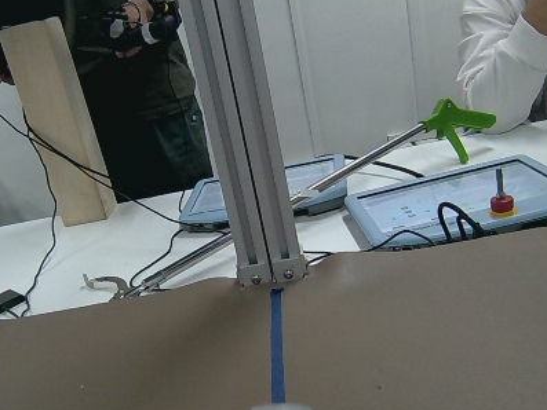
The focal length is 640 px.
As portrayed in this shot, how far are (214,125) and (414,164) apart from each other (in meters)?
0.709

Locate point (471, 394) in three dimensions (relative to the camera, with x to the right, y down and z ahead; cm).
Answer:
(13.5, 13.0, 43.6)

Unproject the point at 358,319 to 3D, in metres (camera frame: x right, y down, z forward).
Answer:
(0.074, 0.100, 0.551)

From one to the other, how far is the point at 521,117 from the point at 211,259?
0.697 meters

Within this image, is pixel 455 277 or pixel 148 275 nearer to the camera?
pixel 455 277

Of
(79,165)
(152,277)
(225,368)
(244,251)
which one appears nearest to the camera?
(225,368)

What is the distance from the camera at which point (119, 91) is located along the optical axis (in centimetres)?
151.4

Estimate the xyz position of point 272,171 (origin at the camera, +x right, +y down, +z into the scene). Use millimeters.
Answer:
(-2, -31, 599)

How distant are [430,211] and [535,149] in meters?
0.342

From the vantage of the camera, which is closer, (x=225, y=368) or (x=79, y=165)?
(x=225, y=368)

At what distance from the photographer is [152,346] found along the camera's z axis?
0.572m

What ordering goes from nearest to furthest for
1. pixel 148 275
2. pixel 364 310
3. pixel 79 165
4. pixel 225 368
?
pixel 225 368 < pixel 364 310 < pixel 148 275 < pixel 79 165

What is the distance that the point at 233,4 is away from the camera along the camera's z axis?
1.798 ft

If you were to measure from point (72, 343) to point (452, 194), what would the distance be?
61.9 cm

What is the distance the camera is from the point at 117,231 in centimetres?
120.4

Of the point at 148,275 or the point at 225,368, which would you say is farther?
the point at 148,275

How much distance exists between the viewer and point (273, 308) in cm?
59.6

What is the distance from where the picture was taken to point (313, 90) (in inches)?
99.83

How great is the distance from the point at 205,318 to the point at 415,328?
19.7 cm

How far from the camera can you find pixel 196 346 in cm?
55.8

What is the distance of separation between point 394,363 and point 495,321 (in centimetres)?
9.3

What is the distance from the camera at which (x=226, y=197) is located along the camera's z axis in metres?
0.605

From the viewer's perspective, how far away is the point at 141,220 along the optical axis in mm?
1236
